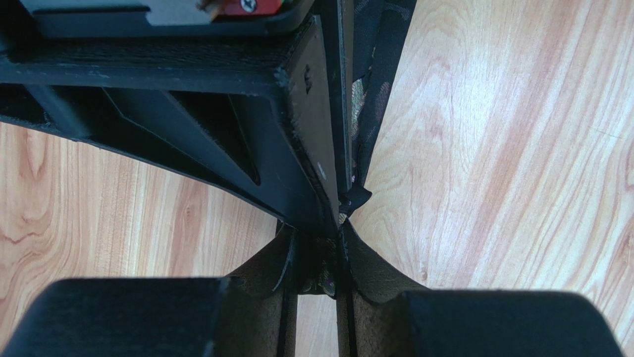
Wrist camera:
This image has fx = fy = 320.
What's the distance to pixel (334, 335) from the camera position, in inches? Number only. 6.5
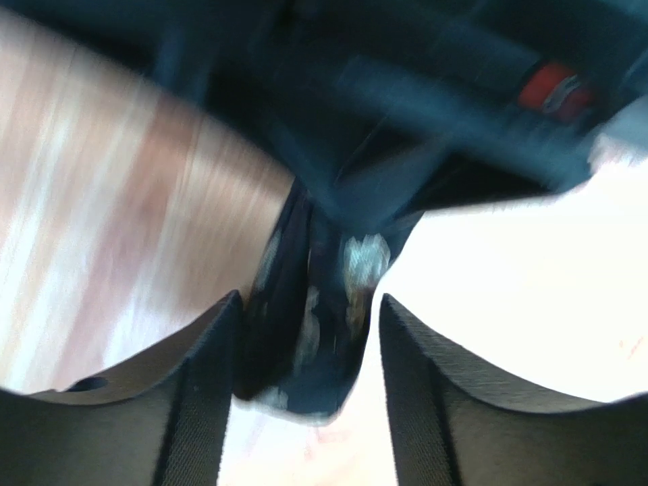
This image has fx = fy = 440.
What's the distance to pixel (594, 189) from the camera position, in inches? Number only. 6.6
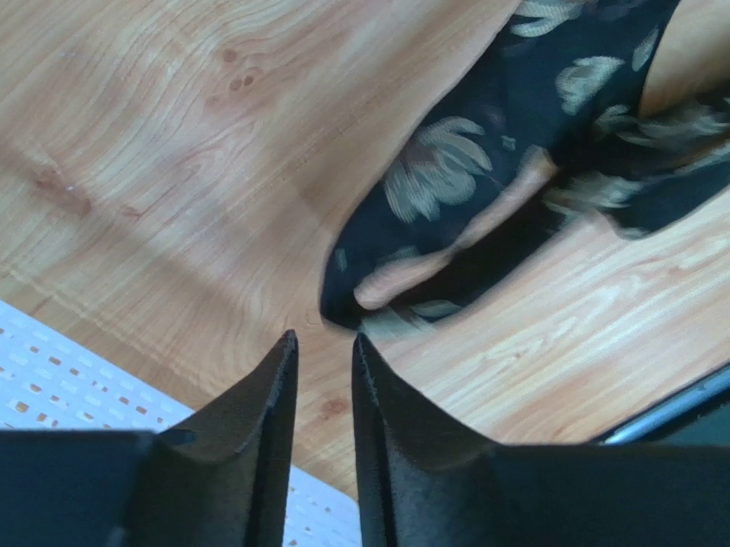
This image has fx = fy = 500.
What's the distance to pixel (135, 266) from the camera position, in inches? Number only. 8.6
